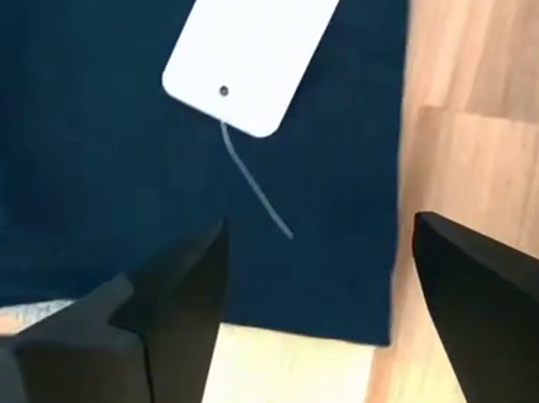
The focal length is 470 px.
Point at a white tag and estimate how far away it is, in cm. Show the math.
Pixel: (255, 28)
Opposite edges: (168, 59), (297, 87)
Size in the image = √((297 - 168)² + (87 - 59)²) = 132 px
Physical size ≈ 3.7 cm
Distance from the camera = focal length × physical size / size in the image = 470 × 3.7 / 132 = 13.2 cm
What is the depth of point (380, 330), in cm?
13.3
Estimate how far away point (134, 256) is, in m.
0.137
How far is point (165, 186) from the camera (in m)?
0.135
